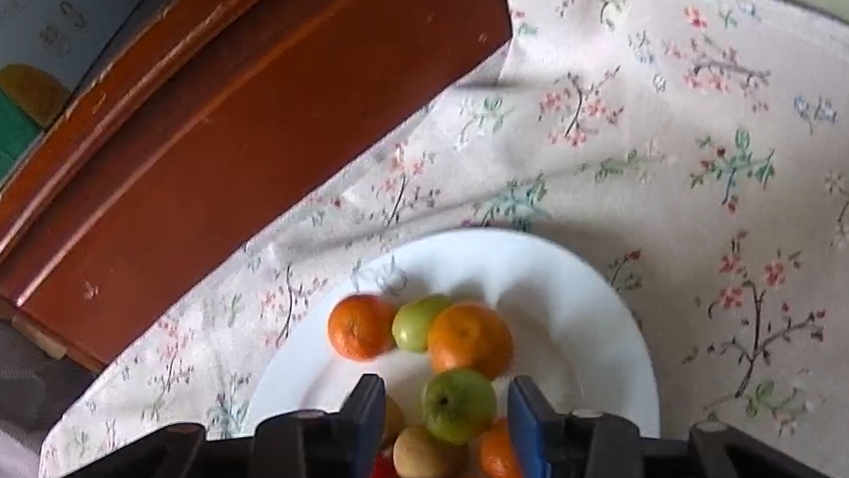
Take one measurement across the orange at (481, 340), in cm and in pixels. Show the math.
True size ≈ 3.4 cm
Edge pixels: (428, 333), (513, 345)
Size in the image = sqrt((513 - 428)^2 + (345 - 333)^2) = 86 px
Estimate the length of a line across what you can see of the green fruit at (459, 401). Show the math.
True size ≈ 2.7 cm
Edge pixels: (459, 368), (459, 445)
Size in the image = 445 - 368 = 77 px
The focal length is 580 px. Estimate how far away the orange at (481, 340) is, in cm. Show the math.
Distance = focal length * true size / size in the image = 580 * 3.4 / 86 = 22.9 cm
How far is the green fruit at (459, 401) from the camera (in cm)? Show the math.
Distance = focal length * true size / size in the image = 580 * 2.7 / 77 = 20.3 cm
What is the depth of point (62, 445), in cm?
39.0
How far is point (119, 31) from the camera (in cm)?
35.4
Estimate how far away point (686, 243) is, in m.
0.224
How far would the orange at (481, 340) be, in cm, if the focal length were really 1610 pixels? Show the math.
Distance = focal length * true size / size in the image = 1610 * 3.4 / 86 = 63.7 cm
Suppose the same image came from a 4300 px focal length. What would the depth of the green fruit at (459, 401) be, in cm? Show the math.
Distance = focal length * true size / size in the image = 4300 * 2.7 / 77 = 150.8 cm
